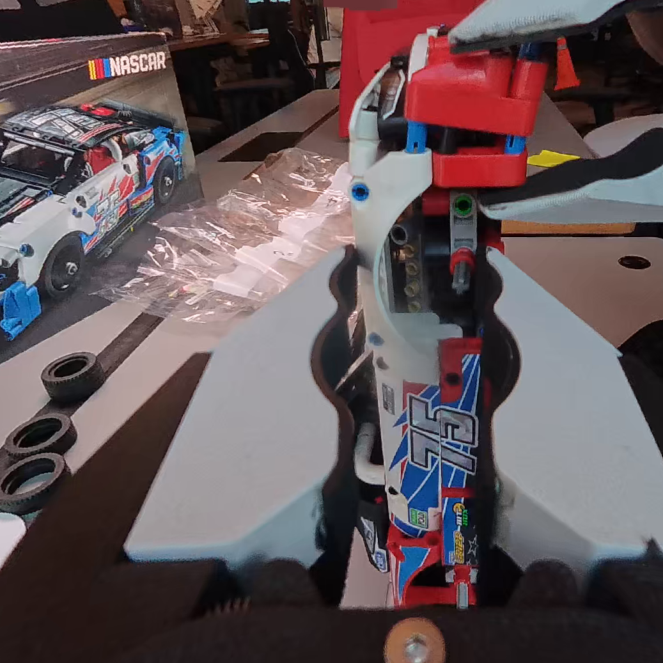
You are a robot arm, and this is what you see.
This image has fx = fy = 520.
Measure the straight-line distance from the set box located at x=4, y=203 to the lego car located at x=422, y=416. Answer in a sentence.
The estimated distance from the lego car located at x=422, y=416 to the set box located at x=4, y=203 is 0.485 meters.
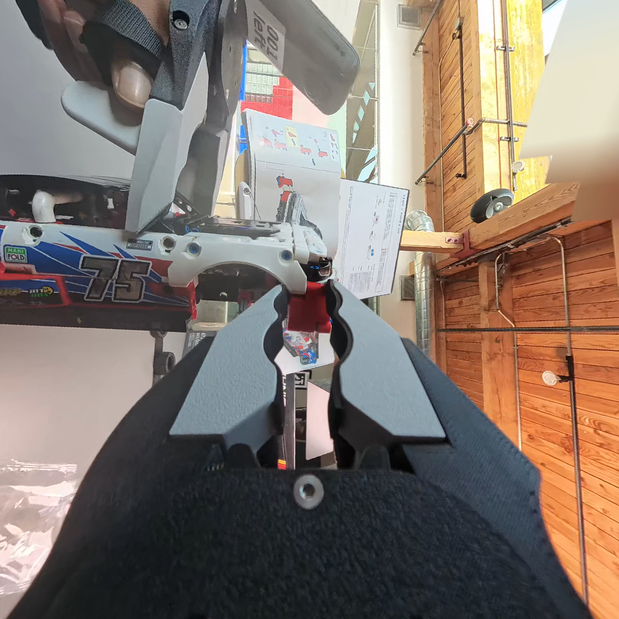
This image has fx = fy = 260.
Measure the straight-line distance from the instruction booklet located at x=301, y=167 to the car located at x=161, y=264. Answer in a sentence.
The estimated distance from the car located at x=161, y=264 to the instruction booklet located at x=301, y=167 is 0.429 meters.
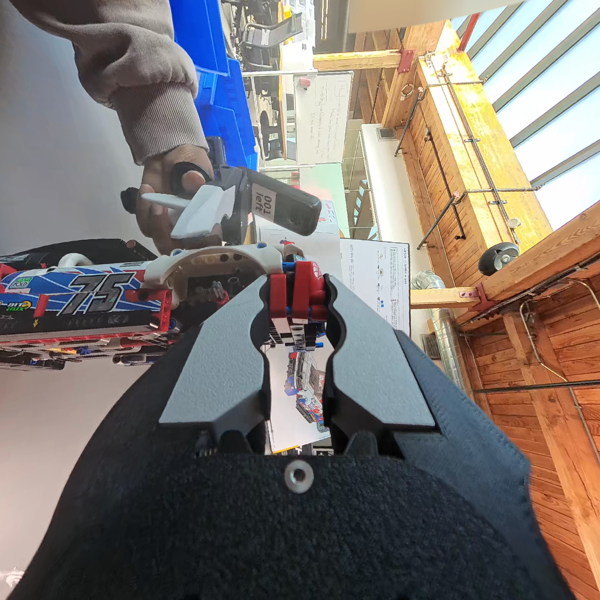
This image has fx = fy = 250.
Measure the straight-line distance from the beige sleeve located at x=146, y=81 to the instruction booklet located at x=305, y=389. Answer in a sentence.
The estimated distance from the instruction booklet located at x=305, y=389 to the beige sleeve located at x=146, y=81 is 0.512 meters.
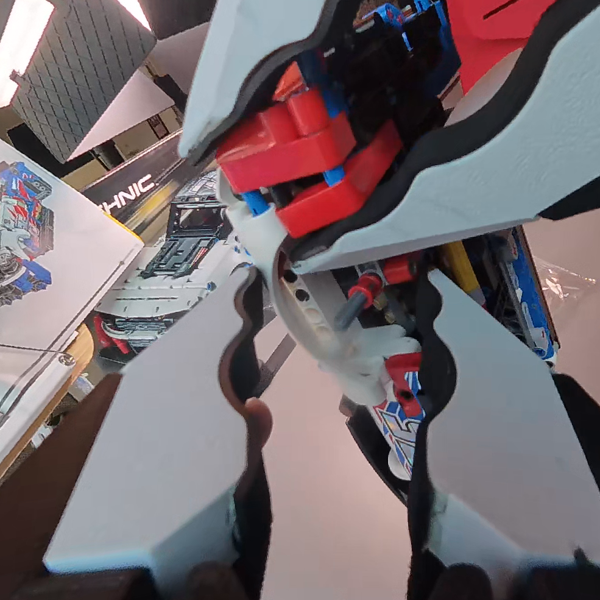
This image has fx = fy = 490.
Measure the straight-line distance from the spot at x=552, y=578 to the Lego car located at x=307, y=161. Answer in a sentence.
The estimated distance from the Lego car located at x=307, y=161 to the spot at x=552, y=578 is 0.090 meters.
